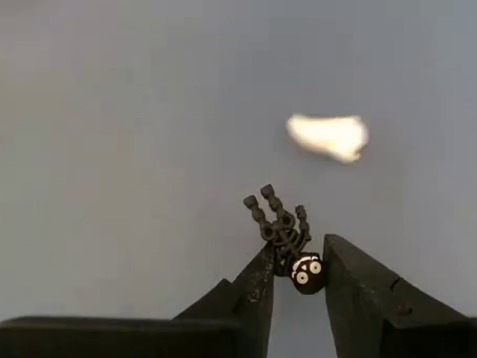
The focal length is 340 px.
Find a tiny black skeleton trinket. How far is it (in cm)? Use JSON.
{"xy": [299, 263], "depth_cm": 9.8}
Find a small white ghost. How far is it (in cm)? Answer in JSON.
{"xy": [334, 137], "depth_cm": 13.1}
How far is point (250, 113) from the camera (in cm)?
14.8
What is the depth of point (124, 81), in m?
0.155
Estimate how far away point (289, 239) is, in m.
0.100
